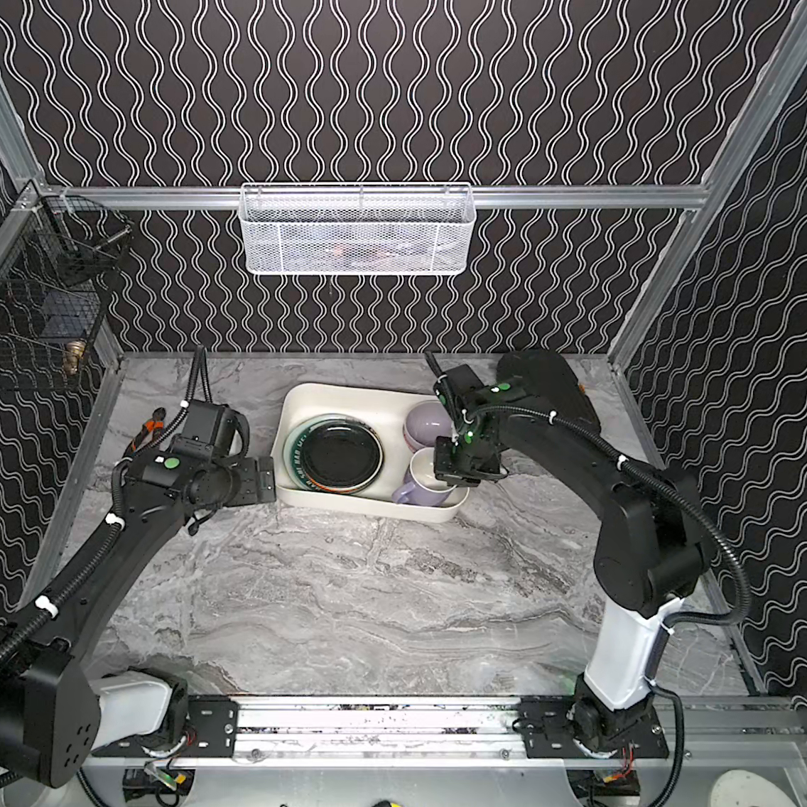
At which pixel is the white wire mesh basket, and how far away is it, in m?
(422, 234), 0.963 m
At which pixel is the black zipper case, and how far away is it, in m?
(556, 376), 1.110 m
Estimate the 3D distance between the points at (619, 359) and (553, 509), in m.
0.47
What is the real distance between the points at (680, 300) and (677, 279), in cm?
4.2
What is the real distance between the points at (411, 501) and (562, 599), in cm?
29.4
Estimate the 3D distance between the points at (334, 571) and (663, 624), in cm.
49.9
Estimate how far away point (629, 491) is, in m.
0.51
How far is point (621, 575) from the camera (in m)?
0.52
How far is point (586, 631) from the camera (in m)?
0.85
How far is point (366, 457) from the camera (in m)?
0.99
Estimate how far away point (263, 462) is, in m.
0.77
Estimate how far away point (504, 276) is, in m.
1.11
